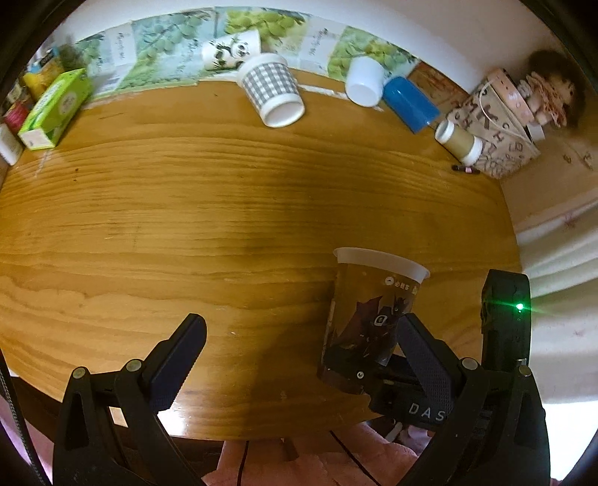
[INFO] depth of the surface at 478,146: 12.0 inches
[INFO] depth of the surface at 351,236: 9.7 inches
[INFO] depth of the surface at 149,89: 8.9 inches
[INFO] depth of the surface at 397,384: 4.0 inches
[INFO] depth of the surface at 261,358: 7.6 inches
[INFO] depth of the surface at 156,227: 7.6 inches
